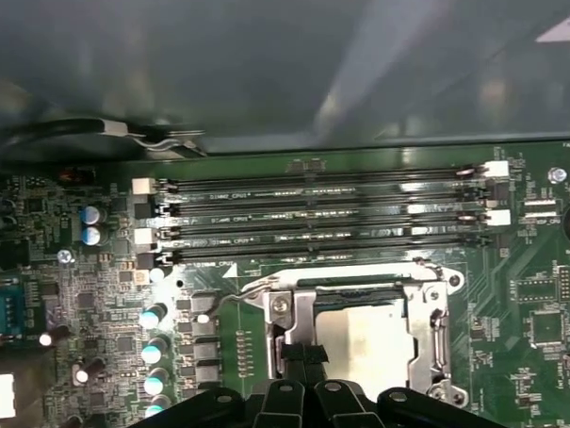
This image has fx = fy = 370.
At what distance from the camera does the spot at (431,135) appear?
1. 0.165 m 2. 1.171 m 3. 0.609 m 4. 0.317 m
1
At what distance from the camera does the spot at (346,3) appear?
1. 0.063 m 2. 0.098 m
1
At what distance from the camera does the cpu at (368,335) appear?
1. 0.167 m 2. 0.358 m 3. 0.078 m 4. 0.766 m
1
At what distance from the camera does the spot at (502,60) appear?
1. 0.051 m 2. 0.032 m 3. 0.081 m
3
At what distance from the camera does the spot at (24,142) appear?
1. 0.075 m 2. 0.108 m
2
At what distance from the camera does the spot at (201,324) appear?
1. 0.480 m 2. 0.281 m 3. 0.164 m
3
